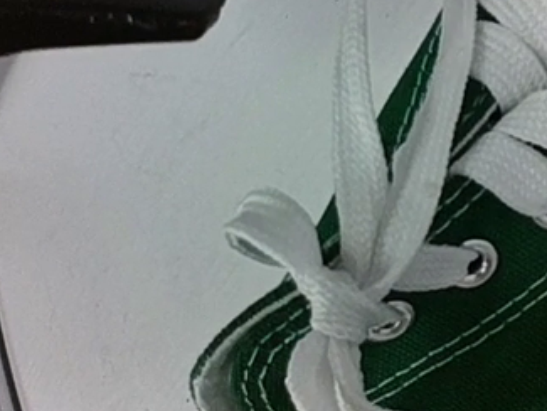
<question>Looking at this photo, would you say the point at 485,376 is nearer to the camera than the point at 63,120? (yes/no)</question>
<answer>yes</answer>
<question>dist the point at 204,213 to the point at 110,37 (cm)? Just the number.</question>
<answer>12.9</answer>
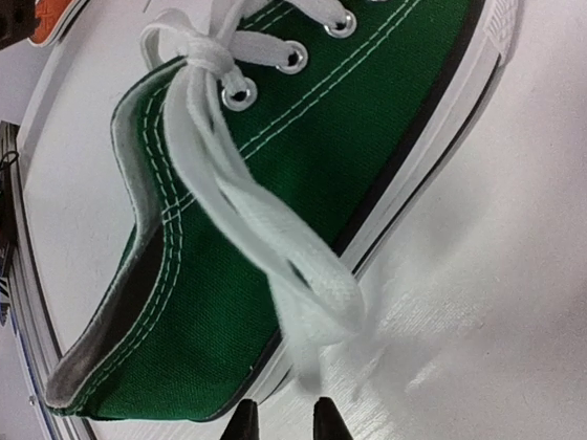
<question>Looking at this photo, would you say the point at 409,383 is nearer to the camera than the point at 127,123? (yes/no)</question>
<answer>no</answer>
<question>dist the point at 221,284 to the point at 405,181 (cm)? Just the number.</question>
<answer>6.0</answer>
